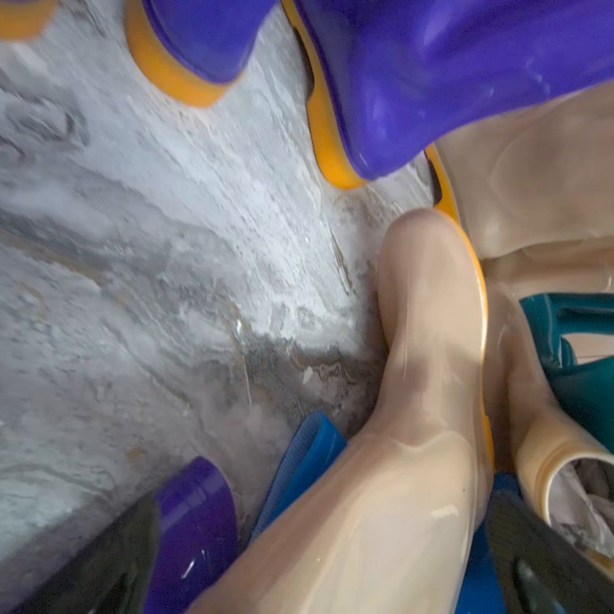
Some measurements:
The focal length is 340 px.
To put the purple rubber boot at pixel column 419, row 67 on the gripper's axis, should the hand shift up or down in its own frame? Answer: Up
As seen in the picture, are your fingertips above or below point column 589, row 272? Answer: Below
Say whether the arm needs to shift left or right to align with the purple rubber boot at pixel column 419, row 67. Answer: Right
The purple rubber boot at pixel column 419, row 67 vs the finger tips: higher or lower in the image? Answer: Higher
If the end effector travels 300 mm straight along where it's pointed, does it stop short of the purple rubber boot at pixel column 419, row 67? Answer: Nope
